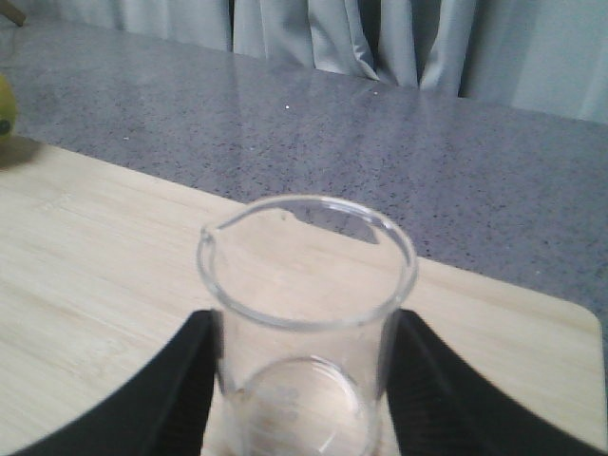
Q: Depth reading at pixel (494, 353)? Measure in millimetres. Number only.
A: 159
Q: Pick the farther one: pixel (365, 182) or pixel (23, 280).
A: pixel (365, 182)
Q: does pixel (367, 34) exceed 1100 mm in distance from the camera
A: No.
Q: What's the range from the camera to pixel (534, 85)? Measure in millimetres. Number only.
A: 463
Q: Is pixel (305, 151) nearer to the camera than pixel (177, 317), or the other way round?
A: pixel (177, 317)
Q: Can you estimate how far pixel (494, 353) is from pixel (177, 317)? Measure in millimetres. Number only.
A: 110
